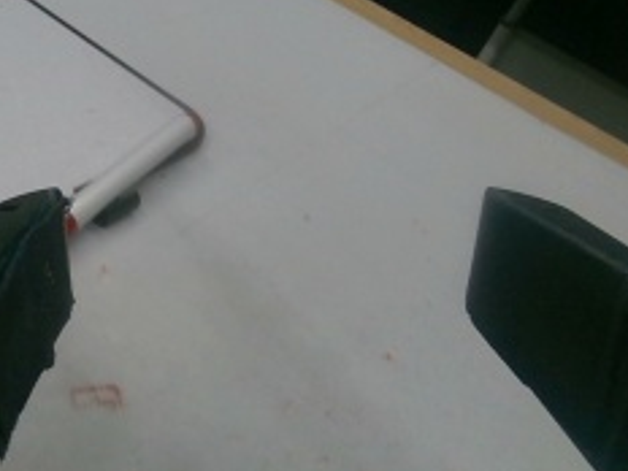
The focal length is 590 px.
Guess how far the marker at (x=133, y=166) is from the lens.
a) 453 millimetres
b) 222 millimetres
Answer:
b
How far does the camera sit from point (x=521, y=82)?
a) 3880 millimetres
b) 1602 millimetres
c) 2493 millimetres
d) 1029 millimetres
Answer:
b
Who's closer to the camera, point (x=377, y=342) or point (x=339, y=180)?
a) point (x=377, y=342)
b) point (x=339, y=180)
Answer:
a
